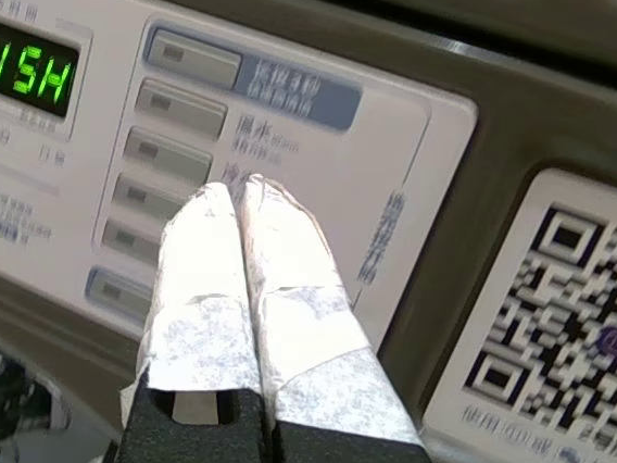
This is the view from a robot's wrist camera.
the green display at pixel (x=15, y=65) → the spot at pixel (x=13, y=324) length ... 9.5 cm.
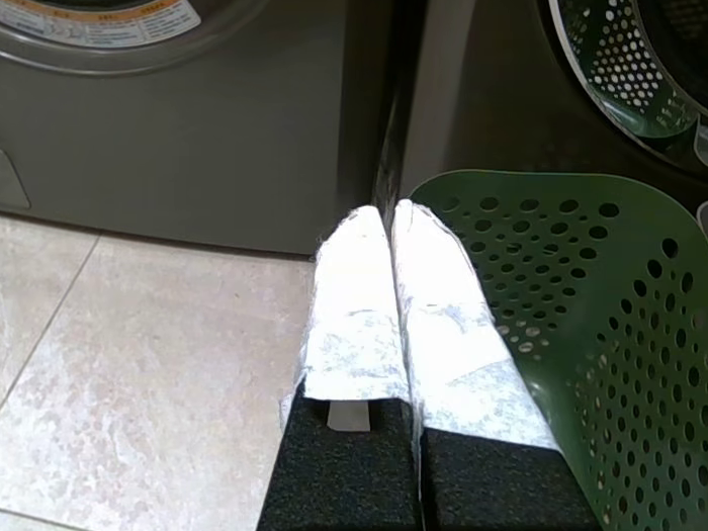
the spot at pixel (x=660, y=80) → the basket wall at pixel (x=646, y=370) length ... 27.7 cm.
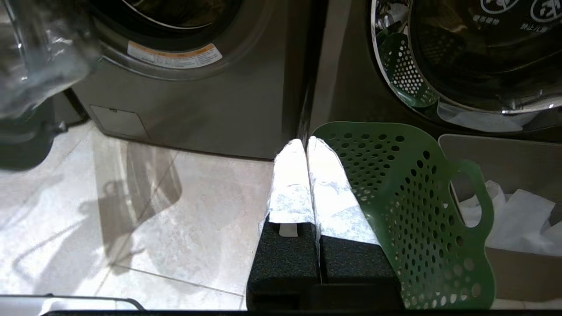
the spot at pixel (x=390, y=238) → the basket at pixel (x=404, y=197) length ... 13.1 cm.
